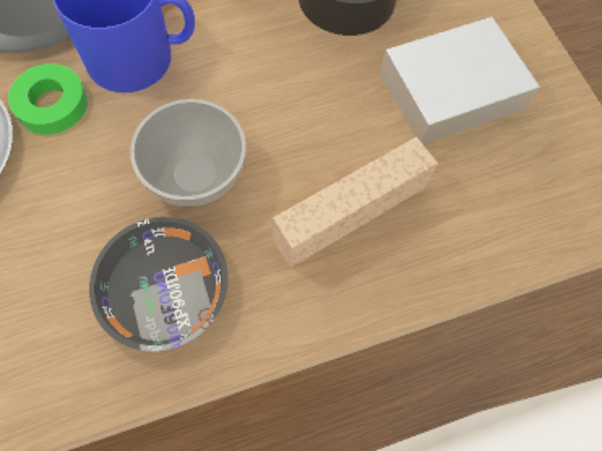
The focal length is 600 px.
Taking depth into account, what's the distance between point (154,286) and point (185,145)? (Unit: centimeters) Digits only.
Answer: 13.2
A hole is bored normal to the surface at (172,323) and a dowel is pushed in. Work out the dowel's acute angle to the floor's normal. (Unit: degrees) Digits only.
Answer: 0
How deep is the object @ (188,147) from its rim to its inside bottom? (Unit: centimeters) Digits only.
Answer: 4.7
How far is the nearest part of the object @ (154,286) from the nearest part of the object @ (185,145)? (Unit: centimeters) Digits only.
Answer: 1.1
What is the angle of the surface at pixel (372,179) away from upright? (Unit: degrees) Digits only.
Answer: 90
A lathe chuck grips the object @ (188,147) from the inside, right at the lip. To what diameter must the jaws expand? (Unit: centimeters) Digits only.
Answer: 8.9
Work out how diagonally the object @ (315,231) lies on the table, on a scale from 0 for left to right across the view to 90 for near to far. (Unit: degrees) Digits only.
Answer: 32
